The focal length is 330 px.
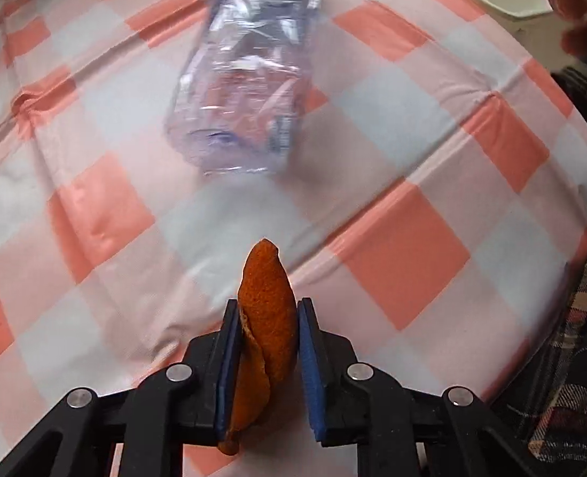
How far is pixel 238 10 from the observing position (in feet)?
0.423

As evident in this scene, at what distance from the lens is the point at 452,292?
5.70 inches

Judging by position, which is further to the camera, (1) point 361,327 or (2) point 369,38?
(2) point 369,38

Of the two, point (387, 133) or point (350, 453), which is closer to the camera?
point (350, 453)

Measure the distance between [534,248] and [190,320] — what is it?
7.38 inches

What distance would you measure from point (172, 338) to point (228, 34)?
13.7 centimetres

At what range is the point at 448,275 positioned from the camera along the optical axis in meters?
0.147

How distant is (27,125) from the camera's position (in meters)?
0.158

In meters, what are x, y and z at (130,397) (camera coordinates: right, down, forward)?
(-0.041, 0.042, 0.071)

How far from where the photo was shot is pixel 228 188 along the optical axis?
151 millimetres

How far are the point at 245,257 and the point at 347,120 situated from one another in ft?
0.288

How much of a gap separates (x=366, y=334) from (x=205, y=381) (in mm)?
81

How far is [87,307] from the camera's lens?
5.23 inches

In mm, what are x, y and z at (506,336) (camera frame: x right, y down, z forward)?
(111, 51, 140)

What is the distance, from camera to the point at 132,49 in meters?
0.176

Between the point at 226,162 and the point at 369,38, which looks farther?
the point at 369,38

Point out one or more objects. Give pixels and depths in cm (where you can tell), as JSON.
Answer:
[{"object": "checked tablecloth", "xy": [404, 261], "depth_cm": 14.8}, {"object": "empty clear plastic bottle", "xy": [247, 69]}]

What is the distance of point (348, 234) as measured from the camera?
14.9 centimetres
